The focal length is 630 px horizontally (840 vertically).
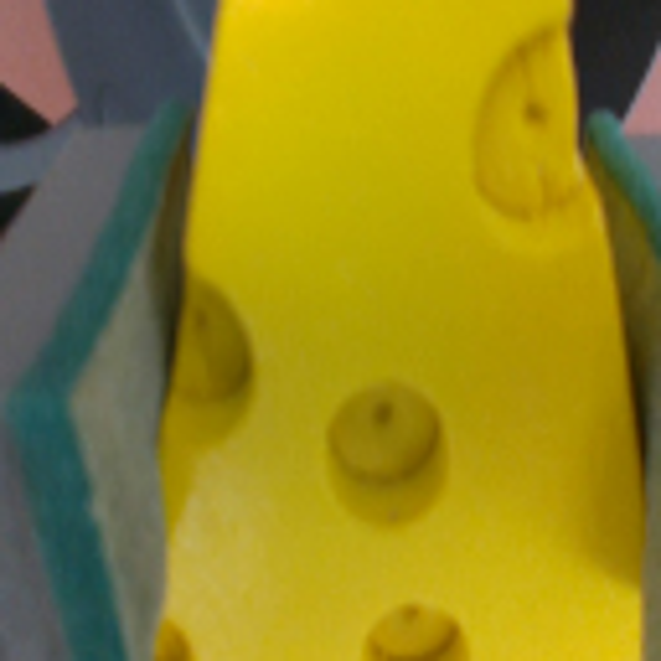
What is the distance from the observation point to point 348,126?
5.8 cm

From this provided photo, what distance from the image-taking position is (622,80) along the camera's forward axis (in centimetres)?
19.6

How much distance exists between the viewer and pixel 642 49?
0.19 meters

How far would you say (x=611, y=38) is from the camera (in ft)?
0.63

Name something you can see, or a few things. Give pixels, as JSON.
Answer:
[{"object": "cheese wedge", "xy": [389, 338]}]

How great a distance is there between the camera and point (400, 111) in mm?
58
